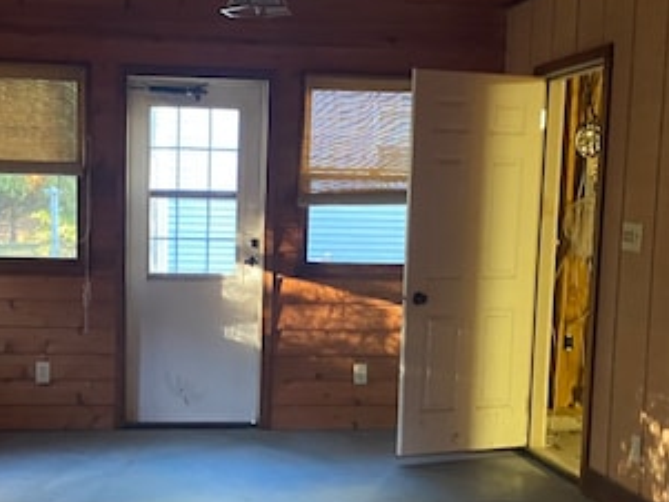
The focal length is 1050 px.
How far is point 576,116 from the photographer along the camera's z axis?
604cm

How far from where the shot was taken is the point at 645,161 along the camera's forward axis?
4.52m

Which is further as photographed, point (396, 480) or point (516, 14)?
point (516, 14)

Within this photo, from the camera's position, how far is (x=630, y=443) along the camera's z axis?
4503mm

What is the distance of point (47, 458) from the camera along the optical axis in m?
5.07

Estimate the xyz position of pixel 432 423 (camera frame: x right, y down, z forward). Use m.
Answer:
(0.49, 0.88, 5.34)

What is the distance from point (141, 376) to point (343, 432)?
1209 millimetres

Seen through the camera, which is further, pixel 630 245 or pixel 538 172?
pixel 538 172

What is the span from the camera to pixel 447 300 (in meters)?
5.36

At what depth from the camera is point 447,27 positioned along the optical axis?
20.0 ft

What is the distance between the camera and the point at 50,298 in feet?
18.5

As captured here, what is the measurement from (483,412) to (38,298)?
2.47 meters

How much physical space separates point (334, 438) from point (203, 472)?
3.53 ft

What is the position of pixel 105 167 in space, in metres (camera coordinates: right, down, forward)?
(-1.25, -0.46, 5.69)

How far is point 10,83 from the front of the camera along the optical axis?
18.2 feet

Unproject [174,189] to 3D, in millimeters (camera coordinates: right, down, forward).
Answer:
(-902, -343, 5876)

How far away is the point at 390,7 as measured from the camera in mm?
5991

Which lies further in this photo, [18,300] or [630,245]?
[18,300]

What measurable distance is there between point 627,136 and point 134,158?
8.56ft

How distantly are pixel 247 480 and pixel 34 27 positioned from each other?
8.75 feet

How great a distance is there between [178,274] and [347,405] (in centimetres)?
125
